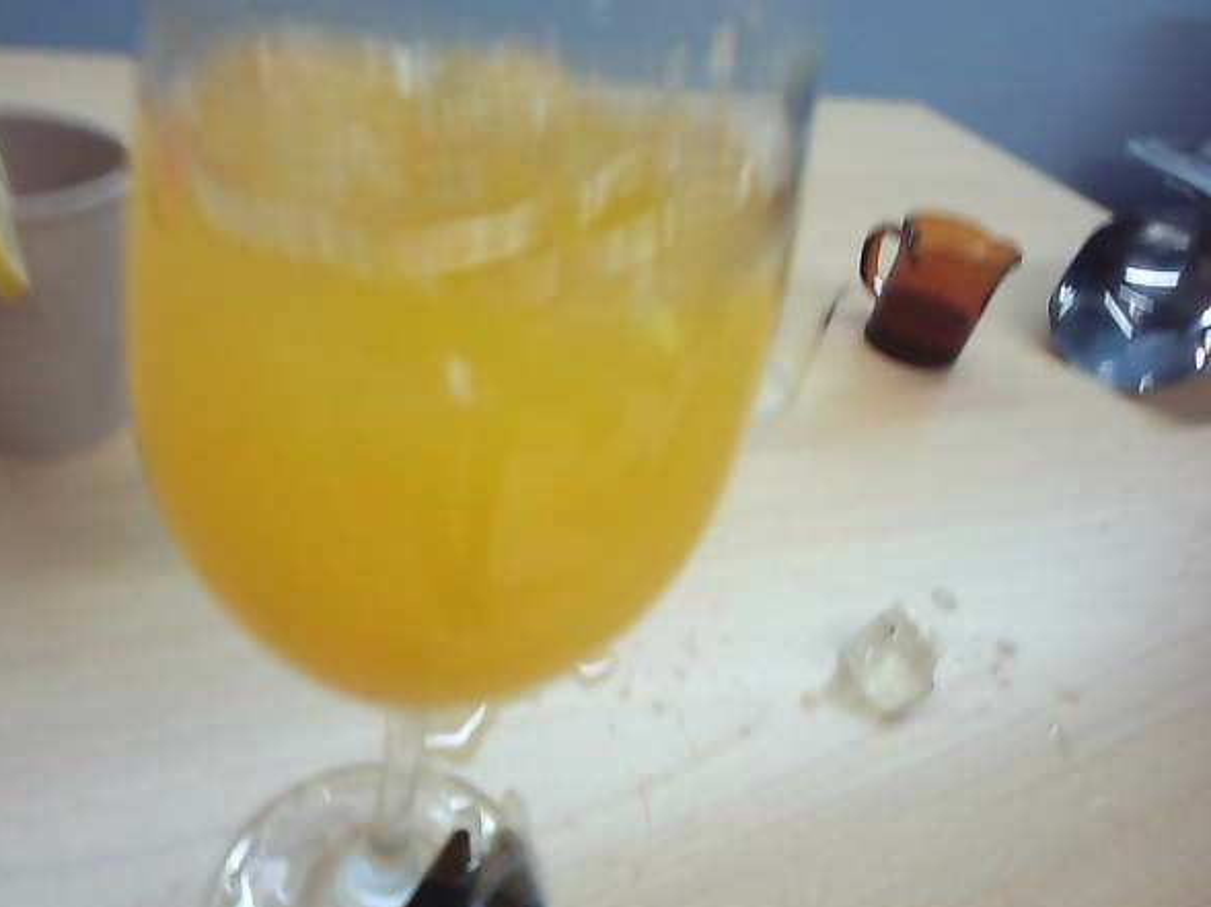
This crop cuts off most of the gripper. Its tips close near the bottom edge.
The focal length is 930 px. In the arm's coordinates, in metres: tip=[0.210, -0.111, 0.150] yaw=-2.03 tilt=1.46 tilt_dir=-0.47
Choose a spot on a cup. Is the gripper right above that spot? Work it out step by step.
Cup: at (948, 268)
Going straight down, the gripper lands: below the picture
Error right in the picture ≈ 0.198 m
Error up in the picture ≈ 0.379 m
Picture right, in the arm's axes = (cos(yaw), sin(yaw)) = (cos(-2.03), sin(-2.03)) = (-0.443, -0.896)
Picture up, in the arm's axes = (-sin(yaw), cos(yaw)) = (0.896, -0.443)
Move = error right * picture right + error up * picture up = 0.198 * (-0.443, -0.896) + 0.379 * (0.896, -0.443) = (0.252, -0.345) m
Target = tip + move = (0.210, -0.111) + (0.252, -0.345) = (0.462, -0.456) m
Distance to move = sqrt(0.252^2 + (-0.345)^2) = 0.427 m
Lined up (within 0.02 m)? 0.427 >= 0.02, so no
